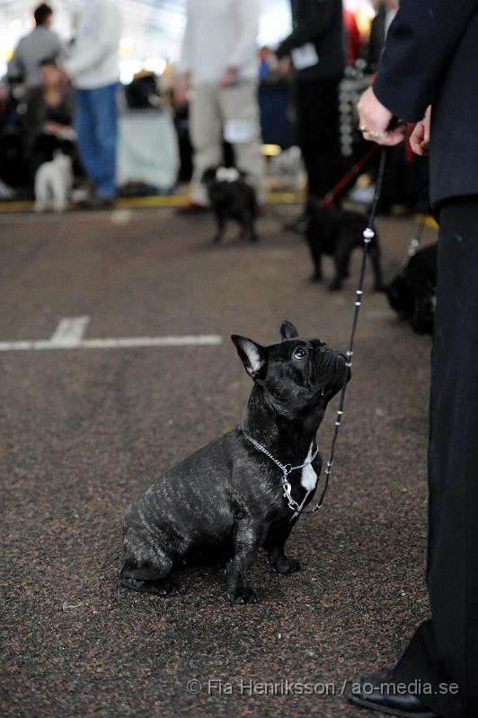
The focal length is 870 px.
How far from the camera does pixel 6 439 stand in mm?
3785

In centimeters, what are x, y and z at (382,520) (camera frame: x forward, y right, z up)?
(294, 49, -55)

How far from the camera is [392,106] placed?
196 centimetres

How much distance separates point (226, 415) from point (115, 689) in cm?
196

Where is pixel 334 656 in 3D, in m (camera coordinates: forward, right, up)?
(2.22, 0.25, -0.76)

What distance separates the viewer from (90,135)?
1034 cm

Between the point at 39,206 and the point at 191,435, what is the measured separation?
7694mm

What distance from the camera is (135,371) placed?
4.67m

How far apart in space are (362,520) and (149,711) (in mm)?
1138

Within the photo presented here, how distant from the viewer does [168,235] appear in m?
8.84

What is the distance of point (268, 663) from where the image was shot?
7.23 feet

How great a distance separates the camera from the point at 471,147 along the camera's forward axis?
6.02 feet

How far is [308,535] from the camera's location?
9.39 feet

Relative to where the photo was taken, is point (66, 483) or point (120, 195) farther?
point (120, 195)

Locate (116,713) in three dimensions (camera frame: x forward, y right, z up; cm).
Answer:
(203, -29, -83)

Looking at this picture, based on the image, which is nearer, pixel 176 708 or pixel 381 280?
pixel 176 708

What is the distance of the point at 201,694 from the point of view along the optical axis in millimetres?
2096

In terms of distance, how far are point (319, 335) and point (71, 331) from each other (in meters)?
1.58

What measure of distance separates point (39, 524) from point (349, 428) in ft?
4.67

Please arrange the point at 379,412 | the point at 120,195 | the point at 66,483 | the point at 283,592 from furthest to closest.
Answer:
the point at 120,195
the point at 379,412
the point at 66,483
the point at 283,592

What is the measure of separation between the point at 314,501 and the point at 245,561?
29.2 inches

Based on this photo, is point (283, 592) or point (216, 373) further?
point (216, 373)

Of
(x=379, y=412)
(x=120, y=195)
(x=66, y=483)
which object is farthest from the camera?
(x=120, y=195)
